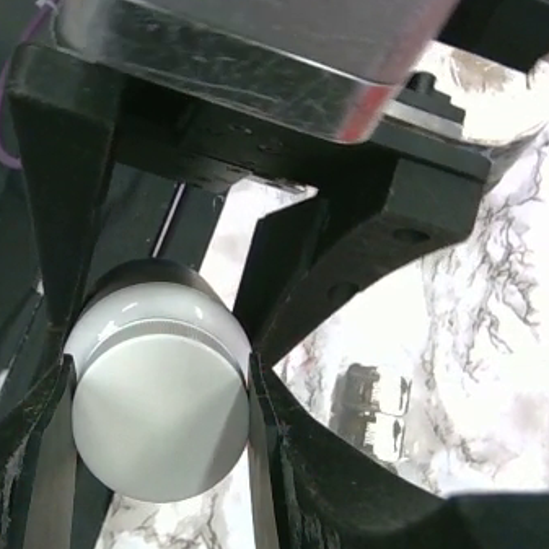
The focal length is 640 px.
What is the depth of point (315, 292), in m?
0.167
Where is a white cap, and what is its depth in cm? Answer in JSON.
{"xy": [160, 351], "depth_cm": 13.3}
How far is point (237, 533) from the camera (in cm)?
6.9
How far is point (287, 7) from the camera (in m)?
0.067
